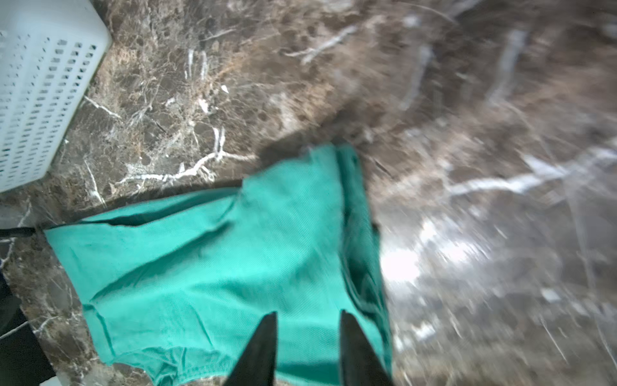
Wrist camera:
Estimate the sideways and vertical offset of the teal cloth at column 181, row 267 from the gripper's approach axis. You'd move 13.9 centimeters to the left and 8.4 centimeters down.
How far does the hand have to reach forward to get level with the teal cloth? It's 11.8 centimeters.
